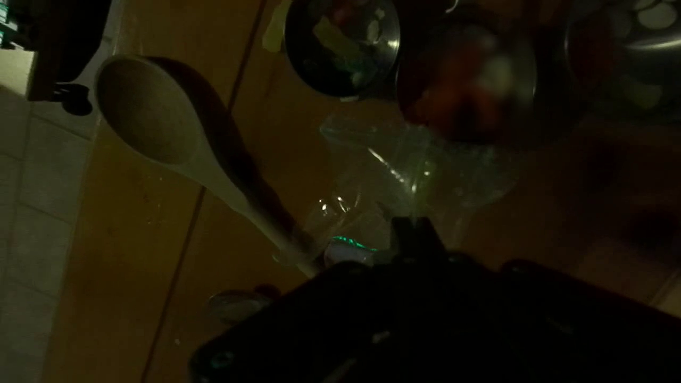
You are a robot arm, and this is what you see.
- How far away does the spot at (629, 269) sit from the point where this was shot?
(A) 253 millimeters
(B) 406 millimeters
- (A) 253 millimeters
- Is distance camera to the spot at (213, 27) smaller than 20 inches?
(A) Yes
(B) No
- (A) Yes
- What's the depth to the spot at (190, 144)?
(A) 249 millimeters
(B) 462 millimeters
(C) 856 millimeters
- (A) 249 millimeters
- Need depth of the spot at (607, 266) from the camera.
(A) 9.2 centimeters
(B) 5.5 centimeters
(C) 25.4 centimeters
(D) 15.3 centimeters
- (C) 25.4 centimeters
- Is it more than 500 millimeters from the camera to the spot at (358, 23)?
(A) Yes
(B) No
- (B) No
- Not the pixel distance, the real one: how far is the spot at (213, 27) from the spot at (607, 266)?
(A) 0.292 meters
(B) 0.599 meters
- (A) 0.292 meters
